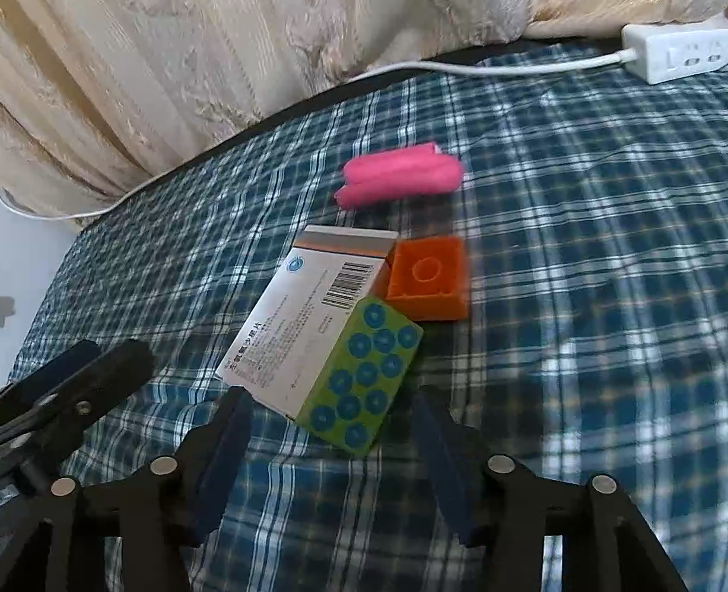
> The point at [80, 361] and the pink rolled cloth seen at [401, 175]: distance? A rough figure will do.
21 cm
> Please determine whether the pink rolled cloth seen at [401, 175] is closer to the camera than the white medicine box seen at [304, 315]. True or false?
False
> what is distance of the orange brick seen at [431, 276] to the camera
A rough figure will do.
15 cm
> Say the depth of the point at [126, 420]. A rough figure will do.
21 cm
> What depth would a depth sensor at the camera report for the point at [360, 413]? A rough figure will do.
14 cm
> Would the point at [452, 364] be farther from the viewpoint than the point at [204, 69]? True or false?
False
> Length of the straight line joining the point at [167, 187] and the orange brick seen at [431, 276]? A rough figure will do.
45 cm
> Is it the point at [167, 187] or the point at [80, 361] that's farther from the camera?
The point at [167, 187]
